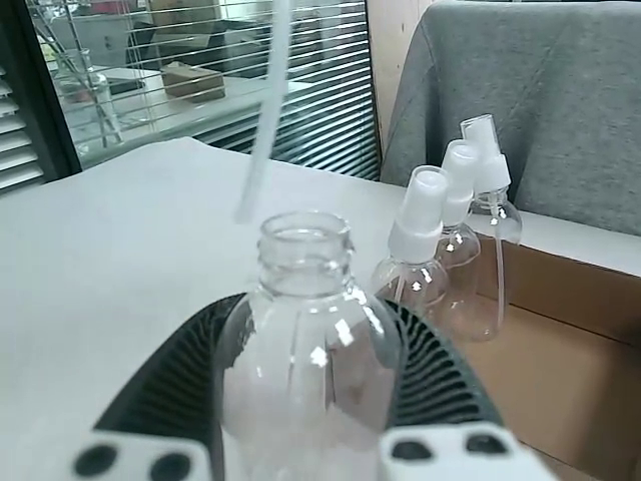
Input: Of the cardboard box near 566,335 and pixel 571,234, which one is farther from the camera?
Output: pixel 571,234
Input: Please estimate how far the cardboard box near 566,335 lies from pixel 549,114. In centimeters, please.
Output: 18.7 centimetres
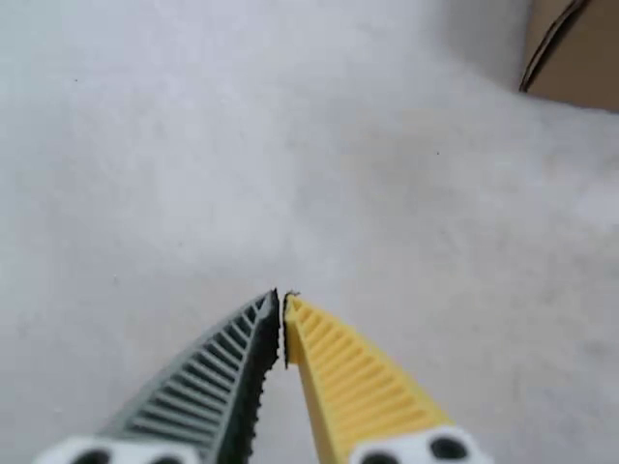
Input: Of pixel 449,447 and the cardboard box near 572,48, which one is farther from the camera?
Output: the cardboard box near 572,48
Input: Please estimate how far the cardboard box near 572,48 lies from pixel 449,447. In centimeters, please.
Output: 13.6 centimetres
